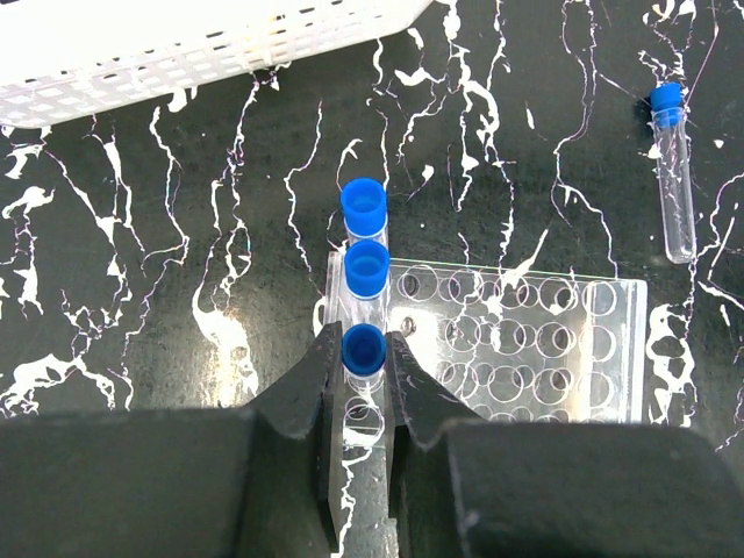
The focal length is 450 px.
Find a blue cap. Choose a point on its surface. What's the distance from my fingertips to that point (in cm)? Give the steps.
Where the fingertips would meet: pixel (367, 342), depth ≈ 14.9 cm
Blue cap: pixel (363, 197), depth ≈ 12.9 cm
Forward = object depth - fingertip depth = 12.9 - 14.9 = -2.0 cm
Right of the fingertips ≈ -0.1 cm
Down from the fingertips ≈ -4.4 cm
Total distance = √(forward² + right² + down²) = √((-2.0)² + (-0.1)² + (-4.4)²) = 4.8 cm
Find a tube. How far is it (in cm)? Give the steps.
Location: (672, 163)
Edge pixels: (665, 84), (682, 262)
Span in the image = √((682 - 665)² + (262 - 84)²) = 179 px
True span ≈ 8.8 cm
Depth = focal length × true span / span in the image = 450 × 8.8 / 179 = 22.1 cm
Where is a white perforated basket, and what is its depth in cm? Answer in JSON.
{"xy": [78, 57], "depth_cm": 10.6}
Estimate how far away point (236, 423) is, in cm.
4.0
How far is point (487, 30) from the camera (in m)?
0.225
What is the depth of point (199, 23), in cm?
10.9
